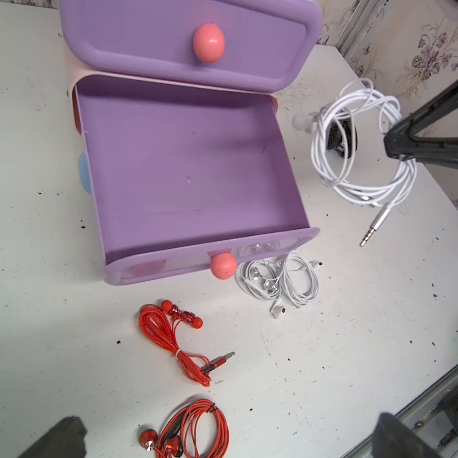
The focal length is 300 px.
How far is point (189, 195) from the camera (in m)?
0.302
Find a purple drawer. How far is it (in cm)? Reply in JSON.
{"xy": [132, 37], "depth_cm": 21.4}
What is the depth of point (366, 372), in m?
0.371
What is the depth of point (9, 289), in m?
0.279
